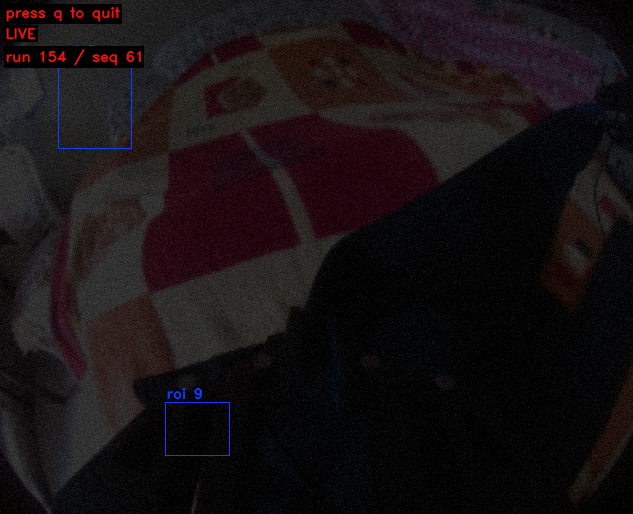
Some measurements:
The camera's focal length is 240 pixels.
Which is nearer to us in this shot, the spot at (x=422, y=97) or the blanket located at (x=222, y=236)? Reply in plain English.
Going with the blanket located at (x=222, y=236).

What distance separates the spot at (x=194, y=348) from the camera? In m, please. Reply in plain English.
Maybe 0.151 metres.

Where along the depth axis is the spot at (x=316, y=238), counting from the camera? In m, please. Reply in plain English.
Roughly 0.170 metres.

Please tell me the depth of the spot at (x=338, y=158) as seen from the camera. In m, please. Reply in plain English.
The spot at (x=338, y=158) sits about 0.190 metres away.

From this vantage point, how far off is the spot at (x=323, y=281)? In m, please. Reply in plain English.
The depth is 0.138 metres.

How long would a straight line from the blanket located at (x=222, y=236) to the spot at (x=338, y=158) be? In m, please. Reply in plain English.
roughly 0.112 metres

